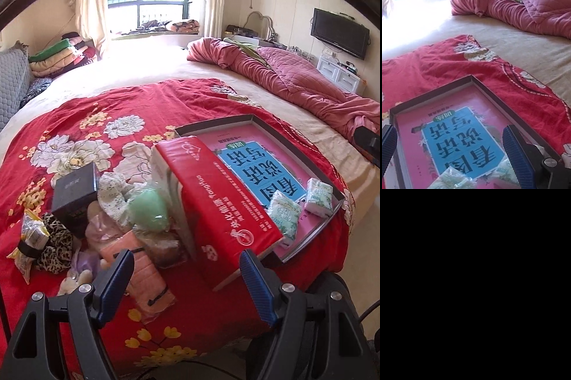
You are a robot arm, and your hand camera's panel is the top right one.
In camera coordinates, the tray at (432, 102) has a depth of 42.1 centimeters.
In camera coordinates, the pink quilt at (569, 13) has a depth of 58.1 centimeters.
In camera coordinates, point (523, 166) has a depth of 8.2 centimeters.
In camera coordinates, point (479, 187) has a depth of 24.4 centimeters.
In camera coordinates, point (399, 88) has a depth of 51.3 centimeters.
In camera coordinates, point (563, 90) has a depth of 37.8 centimeters.
